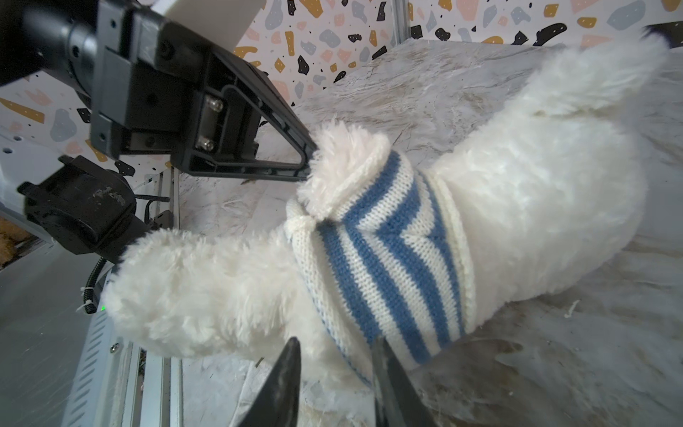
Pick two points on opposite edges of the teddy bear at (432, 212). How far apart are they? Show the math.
Real size ≈ 25.6 cm
Opposite edges: (161, 354), (613, 118)
Size in the image = √((613 - 161)² + (354 - 118)²) = 510 px
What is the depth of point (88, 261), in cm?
43.0
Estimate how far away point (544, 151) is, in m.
0.120
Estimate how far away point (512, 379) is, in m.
0.163
